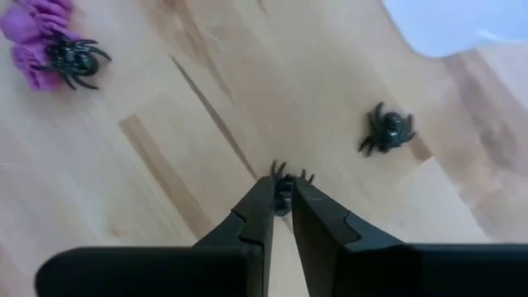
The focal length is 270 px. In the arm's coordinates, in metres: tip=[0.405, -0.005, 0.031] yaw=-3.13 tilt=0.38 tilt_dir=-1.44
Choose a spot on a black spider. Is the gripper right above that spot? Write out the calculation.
Black spider: at (74, 62)
Spot straight below the gripper: (283, 183)
Gap right in the picture ≈ -0.104 m
Gap up in the picture ≈ 0.061 m
Picture right, in the arm's axes = (cos(yaw), sin(yaw)) = (cos(-3.13), sin(-3.13)) = (-1.000, -0.012)
Picture up, in the arm's axes = (-sin(yaw), cos(yaw)) = (0.012, -1.000)
Move = gap right · picture right + gap up · picture up = -0.104 · (-1.000, -0.012) + 0.061 · (0.012, -1.000) = (0.105, -0.060) m
Goal = tip + move = (0.405, -0.005) + (0.105, -0.060) = (0.510, -0.065) m
Length of the move = √(0.105² + (-0.060)²) = 0.121 m
Lined up (within 0.02 m)? 0.121 ≥ 0.02, so no
